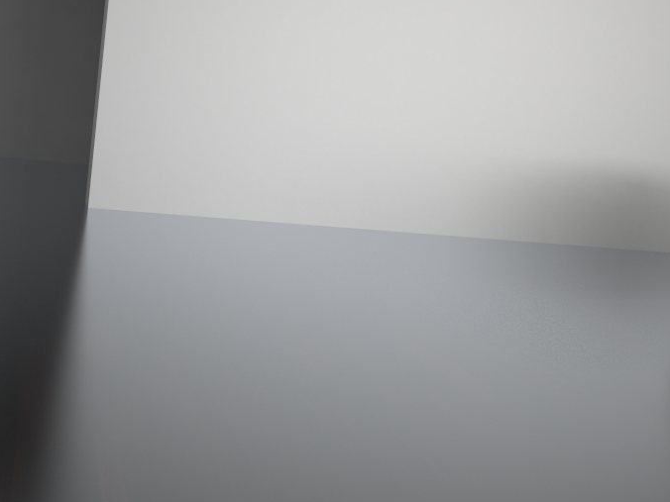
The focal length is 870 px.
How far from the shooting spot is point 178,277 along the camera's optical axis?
3.06 m

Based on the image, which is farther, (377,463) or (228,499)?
(377,463)

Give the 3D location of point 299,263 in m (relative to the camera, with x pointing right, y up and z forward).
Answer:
(-0.15, -0.05, 3.71)

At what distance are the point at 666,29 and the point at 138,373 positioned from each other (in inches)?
203

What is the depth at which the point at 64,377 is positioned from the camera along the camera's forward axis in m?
1.80

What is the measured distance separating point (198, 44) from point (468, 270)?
2.08m

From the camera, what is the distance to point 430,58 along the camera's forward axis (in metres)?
5.41

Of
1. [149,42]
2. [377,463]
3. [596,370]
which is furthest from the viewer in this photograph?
[149,42]

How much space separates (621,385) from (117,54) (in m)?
3.49

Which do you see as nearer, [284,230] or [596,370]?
[596,370]

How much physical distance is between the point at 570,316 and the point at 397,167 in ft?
7.89

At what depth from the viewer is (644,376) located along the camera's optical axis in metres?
2.42

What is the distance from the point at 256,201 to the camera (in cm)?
520

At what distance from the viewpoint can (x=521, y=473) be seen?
159 centimetres

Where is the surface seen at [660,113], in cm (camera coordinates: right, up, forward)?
(223, 95, 601)

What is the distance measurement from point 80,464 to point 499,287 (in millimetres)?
2559

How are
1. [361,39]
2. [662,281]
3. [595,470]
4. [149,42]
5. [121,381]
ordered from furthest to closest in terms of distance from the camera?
1. [361,39]
2. [149,42]
3. [662,281]
4. [121,381]
5. [595,470]

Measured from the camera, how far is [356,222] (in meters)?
5.42

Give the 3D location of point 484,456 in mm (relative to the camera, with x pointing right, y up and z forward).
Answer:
(271, -373, 1647)

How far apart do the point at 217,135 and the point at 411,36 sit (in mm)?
1369

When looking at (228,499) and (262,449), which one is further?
(262,449)

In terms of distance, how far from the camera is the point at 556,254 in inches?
205

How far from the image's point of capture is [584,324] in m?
3.09
